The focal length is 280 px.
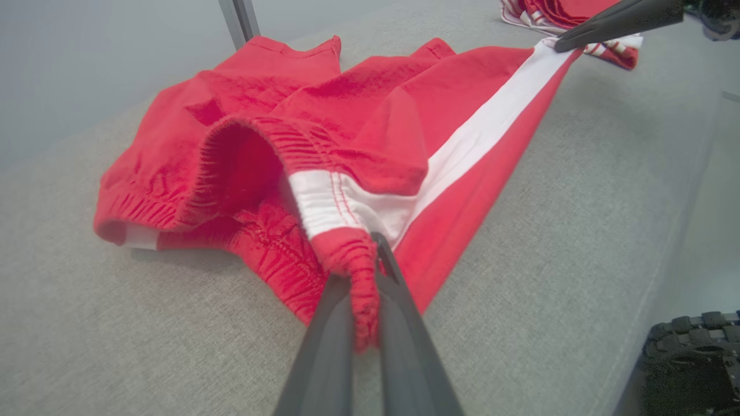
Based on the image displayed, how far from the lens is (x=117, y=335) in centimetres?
13.6

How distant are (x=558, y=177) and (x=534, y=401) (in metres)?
0.16

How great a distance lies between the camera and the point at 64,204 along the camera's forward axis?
0.636ft

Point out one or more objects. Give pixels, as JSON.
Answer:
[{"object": "waistband", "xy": [254, 145]}]

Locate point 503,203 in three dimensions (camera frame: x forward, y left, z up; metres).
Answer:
(0.201, -0.095, 0.013)

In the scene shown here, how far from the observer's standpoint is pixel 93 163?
21.8cm

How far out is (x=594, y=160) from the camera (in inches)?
8.54

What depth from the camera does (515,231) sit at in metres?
0.19

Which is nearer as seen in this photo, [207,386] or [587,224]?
[207,386]

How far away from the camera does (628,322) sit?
155 mm

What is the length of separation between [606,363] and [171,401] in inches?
8.41

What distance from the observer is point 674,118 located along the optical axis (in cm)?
23.6

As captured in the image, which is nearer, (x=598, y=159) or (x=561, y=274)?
(x=561, y=274)

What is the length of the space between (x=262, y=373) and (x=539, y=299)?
157mm

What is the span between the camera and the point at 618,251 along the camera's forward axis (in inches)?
7.00

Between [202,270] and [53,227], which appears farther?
[53,227]

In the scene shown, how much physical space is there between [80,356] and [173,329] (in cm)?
4.6

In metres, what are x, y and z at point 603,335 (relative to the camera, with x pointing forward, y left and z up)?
(0.151, -0.129, -0.063)
